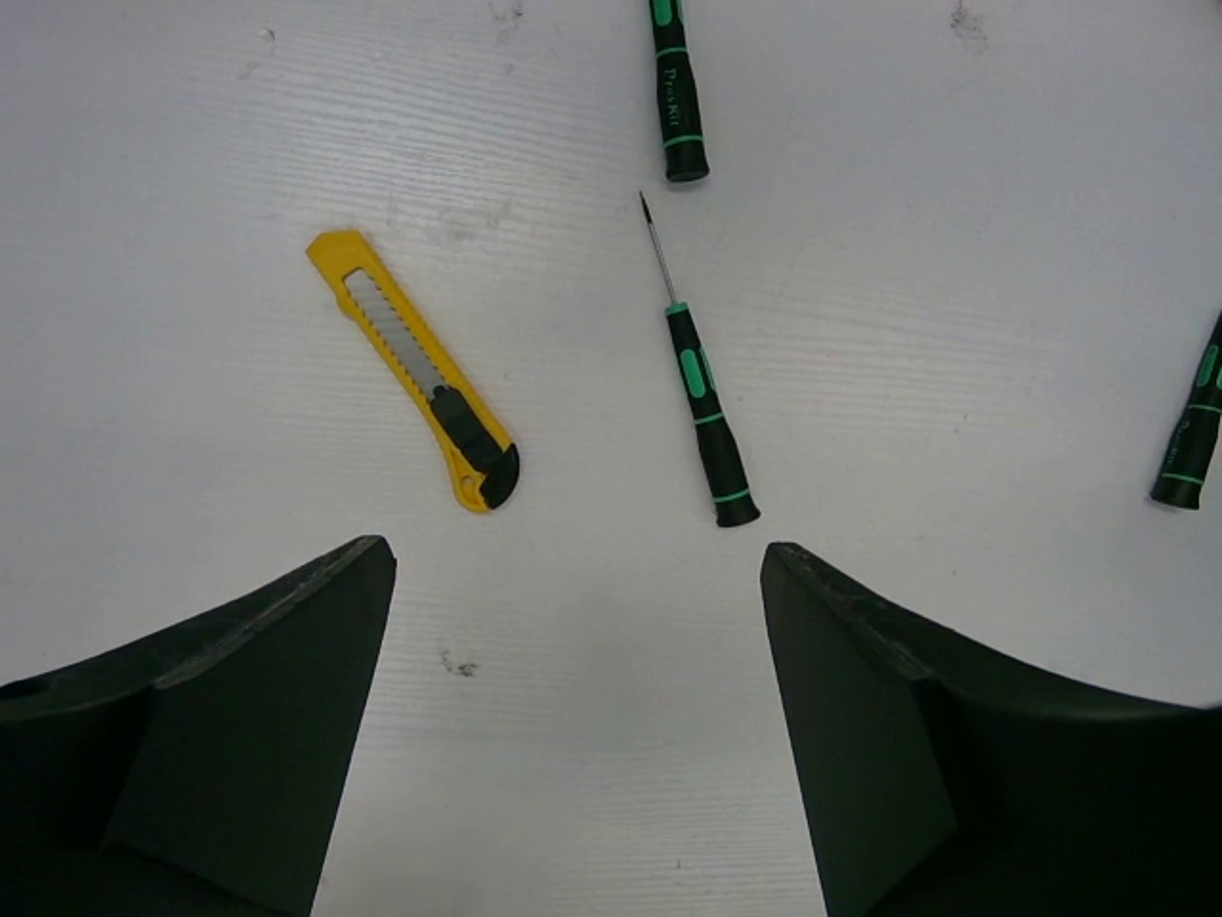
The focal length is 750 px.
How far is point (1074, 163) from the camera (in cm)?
33.3
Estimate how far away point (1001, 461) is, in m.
0.35
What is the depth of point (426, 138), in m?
0.30
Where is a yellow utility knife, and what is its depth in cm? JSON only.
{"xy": [478, 447], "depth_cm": 30.5}
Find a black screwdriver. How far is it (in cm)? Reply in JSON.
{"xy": [676, 81], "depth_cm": 29.3}
